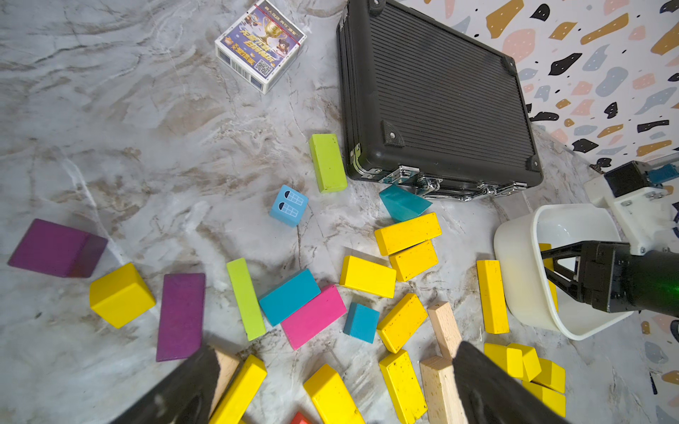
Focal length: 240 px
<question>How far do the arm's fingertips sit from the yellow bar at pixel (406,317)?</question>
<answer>About 19.1 centimetres</answer>
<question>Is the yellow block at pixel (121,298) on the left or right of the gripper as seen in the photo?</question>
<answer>Left</answer>
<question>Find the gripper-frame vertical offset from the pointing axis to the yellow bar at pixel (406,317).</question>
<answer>Down by 11.9 centimetres</answer>
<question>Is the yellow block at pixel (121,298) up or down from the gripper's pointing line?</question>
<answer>Down</answer>
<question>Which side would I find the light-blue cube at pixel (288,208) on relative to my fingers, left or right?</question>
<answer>Left</answer>
